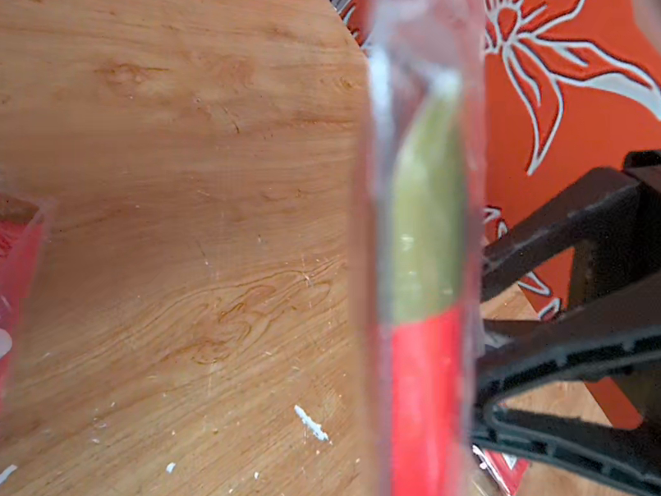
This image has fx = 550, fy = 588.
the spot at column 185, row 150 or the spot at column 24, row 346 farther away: the spot at column 185, row 150
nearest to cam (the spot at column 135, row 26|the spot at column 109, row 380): the spot at column 109, row 380
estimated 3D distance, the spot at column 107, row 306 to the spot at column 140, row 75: 18 centimeters
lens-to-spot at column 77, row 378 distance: 28 centimeters
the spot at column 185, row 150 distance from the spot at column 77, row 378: 18 centimeters
